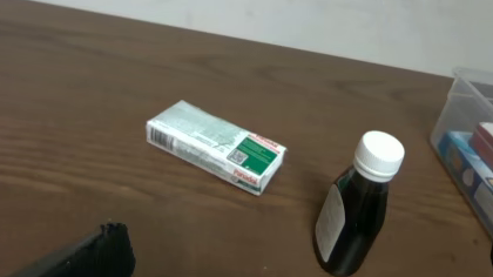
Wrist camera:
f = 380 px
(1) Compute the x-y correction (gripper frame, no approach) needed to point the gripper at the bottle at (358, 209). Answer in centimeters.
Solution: right by 3.8; down by 10.5
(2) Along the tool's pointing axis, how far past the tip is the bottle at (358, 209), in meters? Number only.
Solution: 0.130
